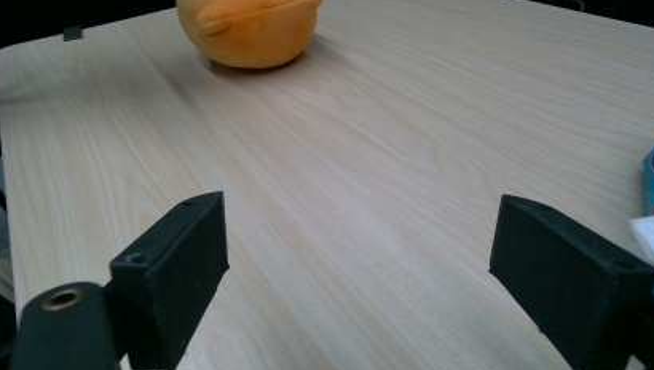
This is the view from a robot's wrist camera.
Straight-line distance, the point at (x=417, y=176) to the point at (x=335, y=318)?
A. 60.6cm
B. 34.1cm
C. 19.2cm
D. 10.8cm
D.
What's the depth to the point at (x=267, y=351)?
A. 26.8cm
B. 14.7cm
B.
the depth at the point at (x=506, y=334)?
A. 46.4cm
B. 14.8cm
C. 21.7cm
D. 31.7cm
B.
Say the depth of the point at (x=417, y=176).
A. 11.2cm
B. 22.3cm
B.
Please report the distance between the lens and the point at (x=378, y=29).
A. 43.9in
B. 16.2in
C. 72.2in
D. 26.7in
B.
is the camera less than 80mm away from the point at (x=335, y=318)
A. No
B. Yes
A.
